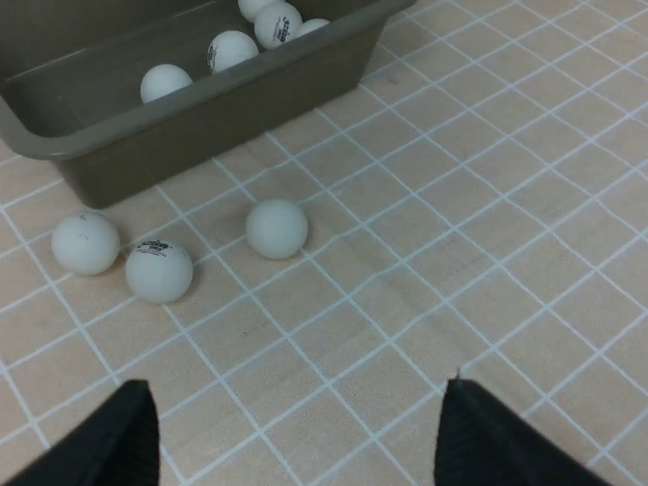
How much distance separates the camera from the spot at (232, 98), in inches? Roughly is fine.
Around 17 in.
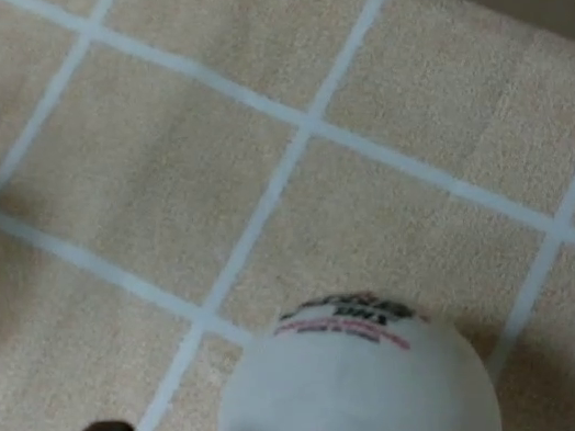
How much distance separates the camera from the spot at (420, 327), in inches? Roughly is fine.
Around 5 in.
